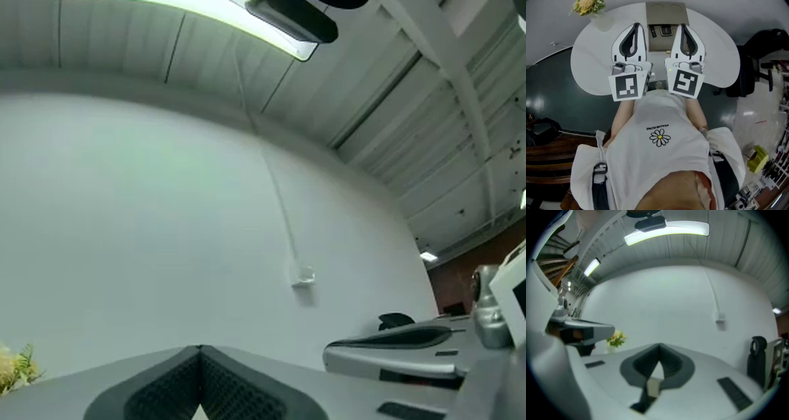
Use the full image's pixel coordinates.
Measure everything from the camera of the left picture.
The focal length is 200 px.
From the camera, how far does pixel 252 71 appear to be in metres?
1.29

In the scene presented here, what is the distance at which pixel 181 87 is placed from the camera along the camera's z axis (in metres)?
1.21

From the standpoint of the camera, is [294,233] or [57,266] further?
[294,233]

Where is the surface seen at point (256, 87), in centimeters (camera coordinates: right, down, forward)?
(-0.7, -86.3, 139.0)

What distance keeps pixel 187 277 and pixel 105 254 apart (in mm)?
240

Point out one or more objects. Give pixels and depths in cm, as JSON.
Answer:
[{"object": "plain white wall", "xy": [106, 218], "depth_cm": 46.2}]

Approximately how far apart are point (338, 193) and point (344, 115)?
2.501 feet

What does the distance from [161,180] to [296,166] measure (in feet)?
2.77

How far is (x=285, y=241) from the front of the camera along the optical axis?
2.703ft

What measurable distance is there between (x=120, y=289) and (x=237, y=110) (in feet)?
4.35

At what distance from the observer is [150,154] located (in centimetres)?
70.3

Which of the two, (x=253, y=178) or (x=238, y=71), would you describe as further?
(x=238, y=71)

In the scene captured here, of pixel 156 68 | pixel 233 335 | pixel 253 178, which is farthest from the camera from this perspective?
pixel 156 68

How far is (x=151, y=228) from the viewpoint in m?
0.53

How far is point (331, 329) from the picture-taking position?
27.86 inches

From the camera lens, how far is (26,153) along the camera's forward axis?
401mm

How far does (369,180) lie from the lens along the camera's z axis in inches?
83.71

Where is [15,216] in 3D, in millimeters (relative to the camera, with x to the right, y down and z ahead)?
(-667, -25, 292)
